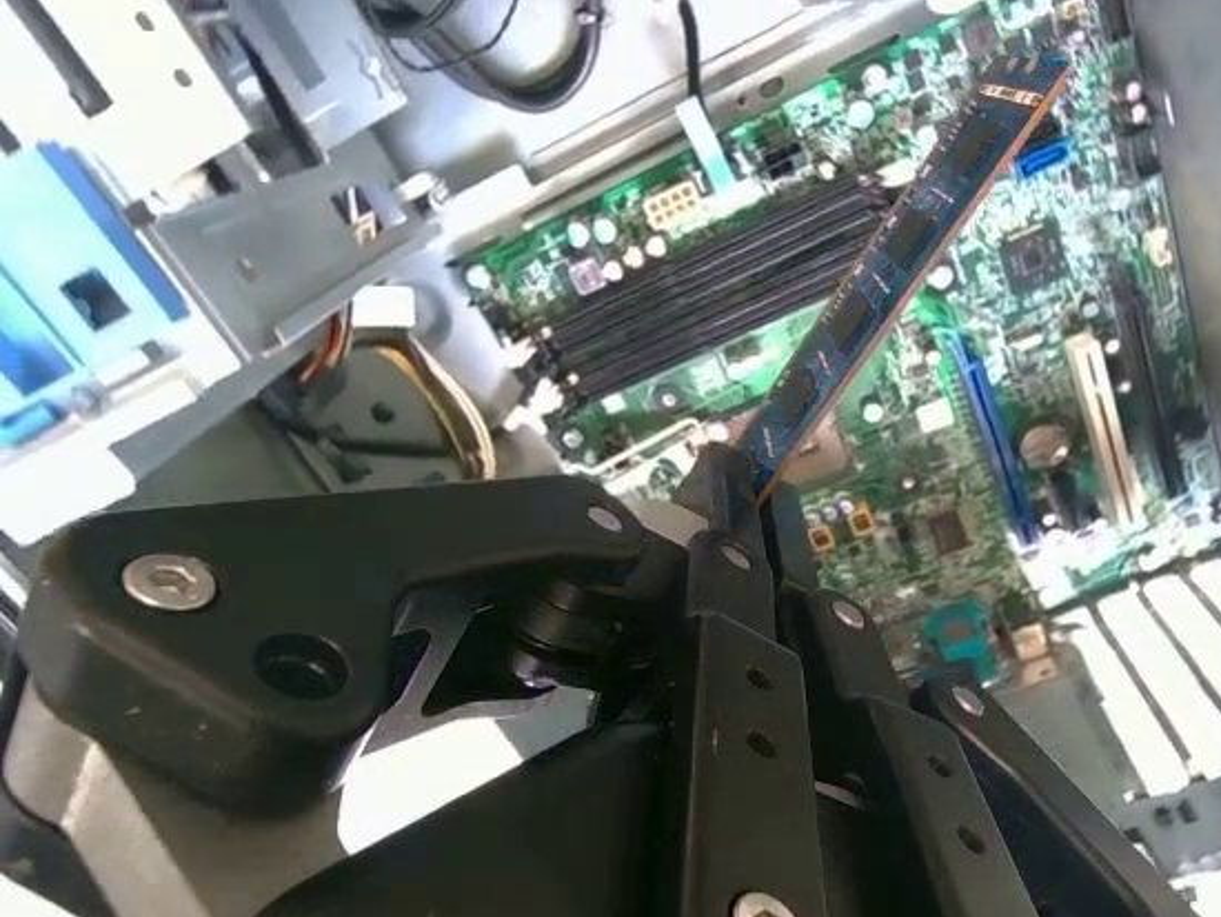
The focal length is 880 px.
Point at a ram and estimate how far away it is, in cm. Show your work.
Position in the image: (886, 271)
Edge pixels: (751, 456), (1044, 54)
Size in the image = √((1044 − 751)² + (456 − 54)²) = 497 px
Physical size ≈ 8.0 cm
Depth = focal length × physical size / size in the image = 880 × 8.0 / 497 = 14.2 cm
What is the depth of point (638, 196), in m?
0.315
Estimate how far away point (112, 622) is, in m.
0.063
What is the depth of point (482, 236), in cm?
33.2
